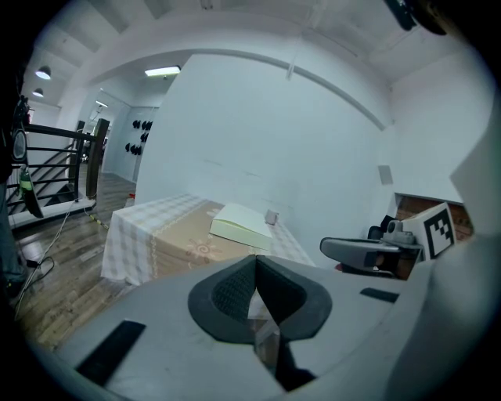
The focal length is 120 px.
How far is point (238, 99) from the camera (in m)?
0.77
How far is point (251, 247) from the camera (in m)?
0.43
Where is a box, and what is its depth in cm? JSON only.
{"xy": [243, 223], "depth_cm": 45.1}
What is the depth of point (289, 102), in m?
0.79
